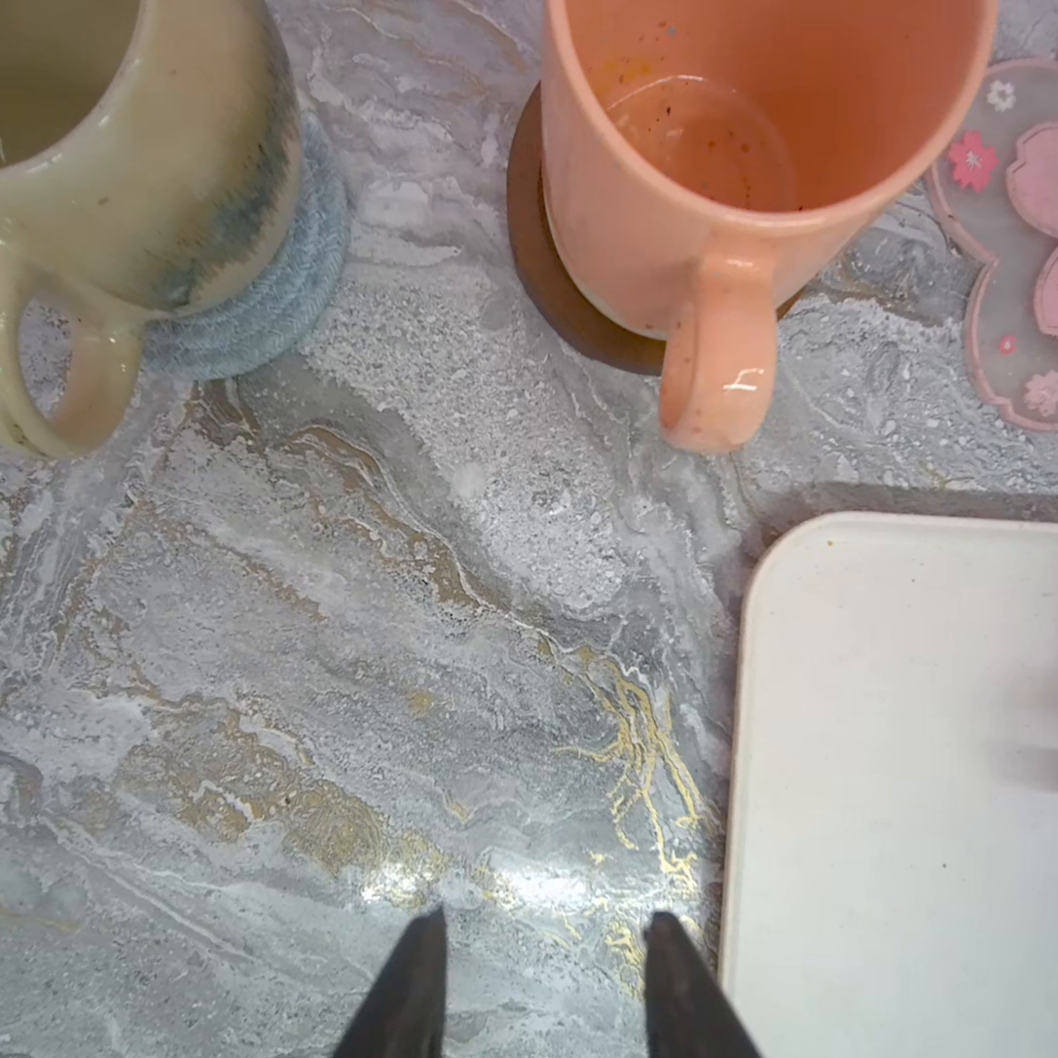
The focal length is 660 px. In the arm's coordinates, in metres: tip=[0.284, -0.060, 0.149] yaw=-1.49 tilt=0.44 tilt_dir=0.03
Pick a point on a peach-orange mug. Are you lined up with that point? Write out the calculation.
Peach-orange mug: at (738, 124)
Going straight down, the gripper lands at: (529, 715)
Error right in the picture ≈ 0.069 m
Error up in the picture ≈ 0.185 m
Picture right, in the arm's axes = (cos(yaw), sin(yaw)) = (cos(-1.49), sin(-1.49)) = (0.081, -0.997)
Picture up, in the arm's axes = (-sin(yaw), cos(yaw)) = (0.997, 0.081)
Move = error right * picture right + error up * picture up = 0.069 * (0.081, -0.997) + 0.185 * (0.997, 0.081) = (0.190, -0.054) m
Goal = tip + move = (0.284, -0.060) + (0.190, -0.054) = (0.474, -0.114) m
Length of the move = sqrt(0.190^2 + (-0.054)^2) = 0.198 m
Lined up (within 0.02 m)? 0.198 >= 0.02, so no
